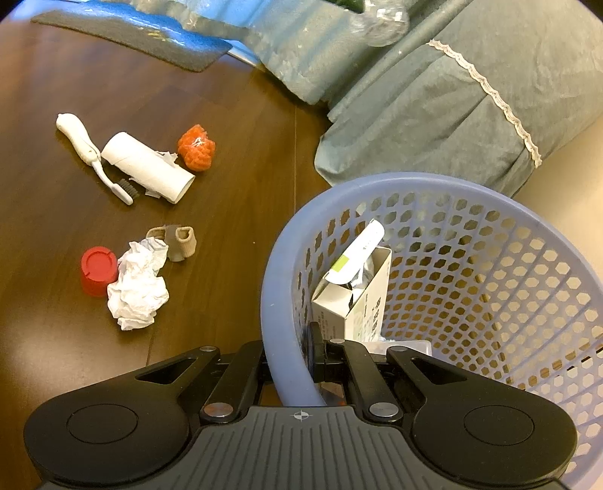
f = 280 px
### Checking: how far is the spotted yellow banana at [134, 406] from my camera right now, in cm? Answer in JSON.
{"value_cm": null}

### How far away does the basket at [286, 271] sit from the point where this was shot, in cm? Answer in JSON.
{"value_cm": 11.2}

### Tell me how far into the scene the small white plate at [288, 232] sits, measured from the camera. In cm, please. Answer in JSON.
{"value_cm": null}

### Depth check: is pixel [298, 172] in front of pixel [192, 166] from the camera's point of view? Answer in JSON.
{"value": false}

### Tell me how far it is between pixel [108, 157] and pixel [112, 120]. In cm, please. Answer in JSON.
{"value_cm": 12.0}

